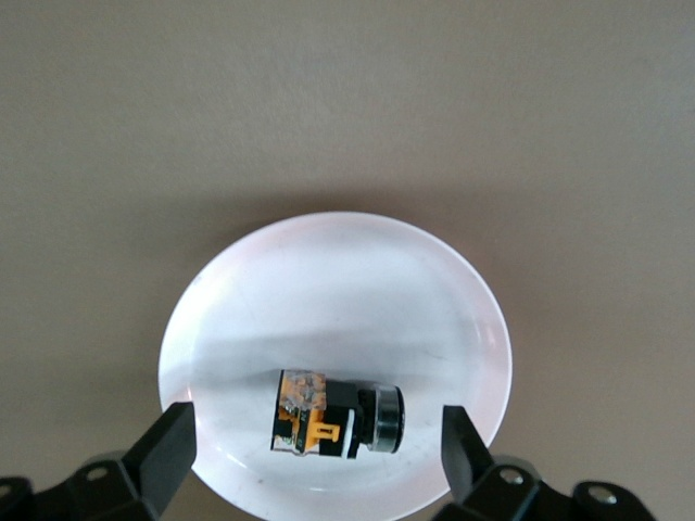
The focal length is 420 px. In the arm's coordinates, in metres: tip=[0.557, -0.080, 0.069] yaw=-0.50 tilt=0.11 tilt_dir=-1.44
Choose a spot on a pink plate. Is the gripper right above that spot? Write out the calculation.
Pink plate: pixel (338, 294)
Going straight down, the gripper lands at: (320, 344)
Error right in the image ≈ 0.010 m
Error up in the image ≈ 0.028 m
Image right, in the arm's axes = (cos(yaw), sin(yaw)) = (cos(-0.50), sin(-0.50)) = (0.878, -0.479)
Image up, in the arm's axes = (-sin(yaw), cos(yaw)) = (0.479, 0.878)
Move = error right × image right + error up × image up = 0.010 × (0.878, -0.479) + 0.028 × (0.479, 0.878) = (0.022, 0.020) m
Target = tip + move = (0.557, -0.080) + (0.022, 0.020) = (0.579, -0.060) m
Length of the move = √(0.022² + 0.020²) = 0.030 m
Lined up (within 0.02 m)? 0.030 ≥ 0.02, so no
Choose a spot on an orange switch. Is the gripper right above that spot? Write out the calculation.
Orange switch: pixel (338, 418)
Going straight down, the gripper lands at: (320, 344)
Error right in the image ≈ 0.008 m
Error up in the image ≈ -0.027 m
Image right, in the arm's axes = (cos(yaw), sin(yaw)) = (cos(-0.50), sin(-0.50)) = (0.878, -0.479)
Image up, in the arm's axes = (-sin(yaw), cos(yaw)) = (0.479, 0.878)
Move = error right × image right + error up × image up = 0.008 × (0.878, -0.479) + (-0.027) × (0.479, 0.878) = (-0.006, -0.028) m
Target = tip + move = (0.557, -0.080) + (-0.006, -0.028) = (0.551, -0.108) m
Length of the move = √((-0.006)² + (-0.028)²) = 0.029 m
Lined up (within 0.02 m)? 0.029 ≥ 0.02, so no
